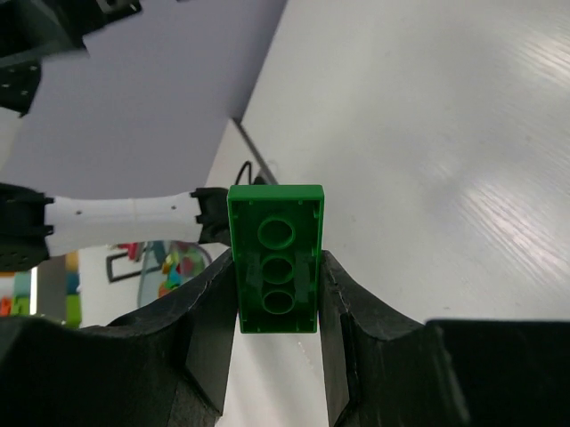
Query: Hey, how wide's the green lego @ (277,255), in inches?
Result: approx. 1.3 in
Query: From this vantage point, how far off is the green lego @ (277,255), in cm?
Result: approx. 12.8 cm
